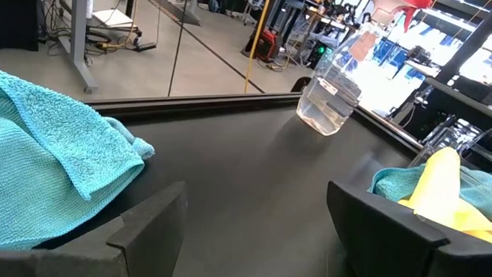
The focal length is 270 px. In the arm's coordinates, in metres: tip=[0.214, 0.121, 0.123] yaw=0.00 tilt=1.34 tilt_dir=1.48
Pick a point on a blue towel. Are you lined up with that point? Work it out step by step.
Blue towel: at (56, 156)
Going straight down, the gripper lands: below the picture
Gap right in the picture ≈ -0.118 m
Gap up in the picture ≈ 0.081 m
Picture right, in the arm's axes = (cos(yaw), sin(yaw)) = (cos(0.00), sin(0.00)) = (1.000, 0.000)
Picture up, in the arm's axes = (-sin(yaw), cos(yaw)) = (0.000, 1.000)
Move = gap right × picture right + gap up × picture up = -0.118 × (1.000, 0.000) + 0.081 × (0.000, 1.000) = (-0.118, 0.081) m
Goal = tip + move = (0.214, 0.121) + (-0.118, 0.081) = (0.096, 0.202) m
Length of the move = √((-0.118)² + 0.081²) = 0.143 m
Lined up (within 0.02 m)? 0.143 ≥ 0.02, so no
